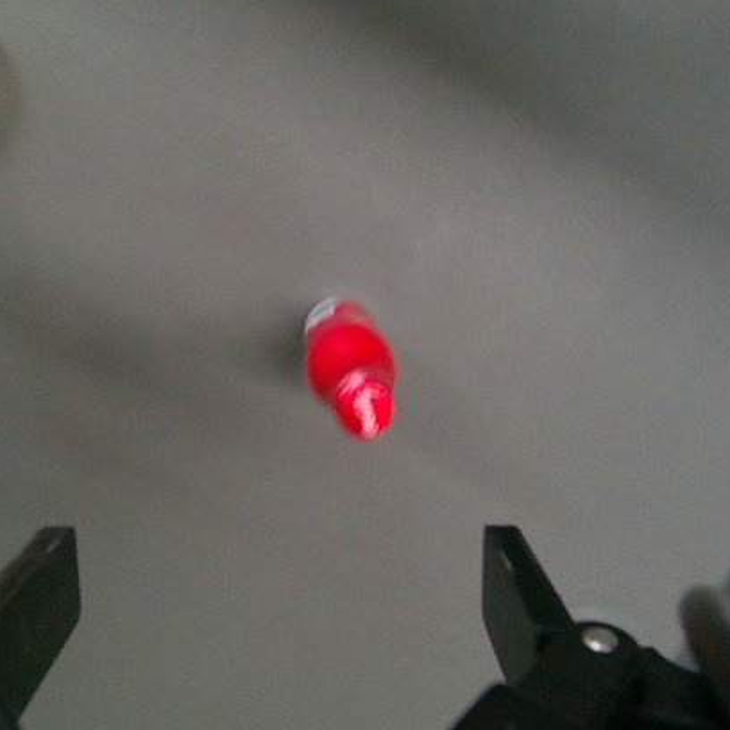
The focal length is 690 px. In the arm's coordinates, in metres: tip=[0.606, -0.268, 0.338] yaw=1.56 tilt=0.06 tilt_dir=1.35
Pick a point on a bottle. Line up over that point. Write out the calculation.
Bottle: at (349, 362)
Where the gripper would land: (276, 312)
Error right in the picture ≈ 0.037 m
Error up in the picture ≈ -0.005 m
Picture right, in the arm's axes = (cos(yaw), sin(yaw)) = (cos(1.56), sin(1.56)) = (0.011, 1.000)
Picture up, in the arm's axes = (-sin(yaw), cos(yaw)) = (-1.000, 0.011)
Move = error right * picture right + error up * picture up = 0.037 * (0.011, 1.000) + (-0.005) * (-1.000, 0.011) = (0.005, 0.037) m
Goal = tip + move = (0.606, -0.268) + (0.005, 0.037) = (0.611, -0.231) m
Length of the move = sqrt(0.005^2 + 0.037^2) = 0.037 m
Lined up before moving (within 0.02 m)? 0.037 >= 0.02, so no
